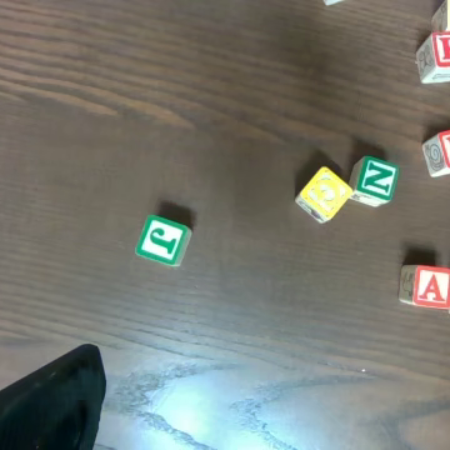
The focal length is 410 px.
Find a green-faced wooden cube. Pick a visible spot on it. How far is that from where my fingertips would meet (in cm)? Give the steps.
Where the fingertips would meet: pixel (275, 368), depth ~ 9.5 cm
Green-faced wooden cube: pixel (165, 238), depth ~ 29.0 cm
Ahead = object depth - fingertip depth = 29.0 - 9.5 = 19.5 cm
Right of the fingertips ~ -8.1 cm
Down from the fingertips ~ -2.4 cm
Total distance = sqrt(ahead**2 + right**2 + down**2) = sqrt(19.5**2 + (-8.1)**2 + (-2.4)**2) = 21.3 cm
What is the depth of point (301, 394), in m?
0.319
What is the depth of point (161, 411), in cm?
30.8
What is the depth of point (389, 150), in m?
0.345
